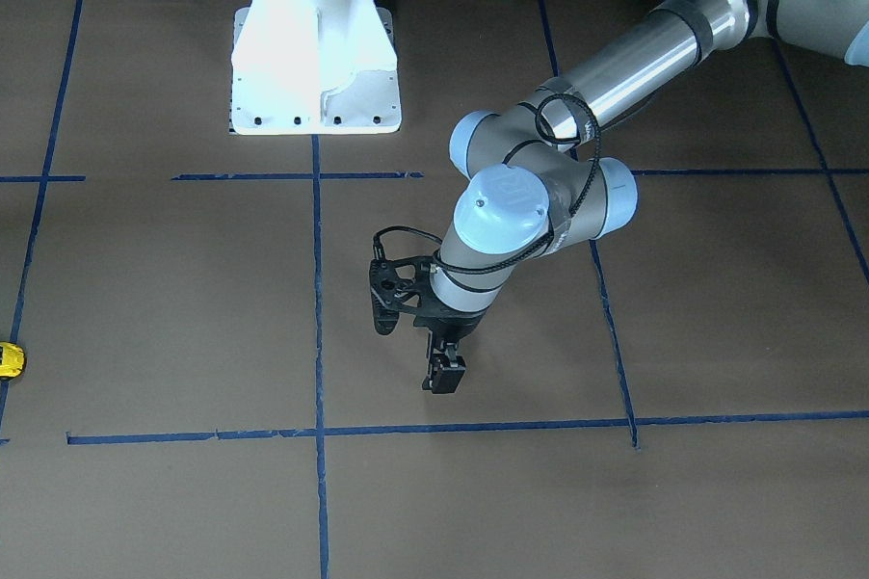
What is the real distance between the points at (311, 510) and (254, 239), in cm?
39.3
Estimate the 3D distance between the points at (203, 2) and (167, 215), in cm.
43.3
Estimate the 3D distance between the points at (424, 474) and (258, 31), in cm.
69.8
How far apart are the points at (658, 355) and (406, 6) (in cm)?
72.7
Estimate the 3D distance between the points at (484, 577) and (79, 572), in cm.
46.3
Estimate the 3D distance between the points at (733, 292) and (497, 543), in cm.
50.9
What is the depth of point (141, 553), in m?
0.769
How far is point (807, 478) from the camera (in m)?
0.841
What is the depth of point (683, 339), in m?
0.911
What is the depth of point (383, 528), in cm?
78.8
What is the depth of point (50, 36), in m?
1.080
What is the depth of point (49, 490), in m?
0.788
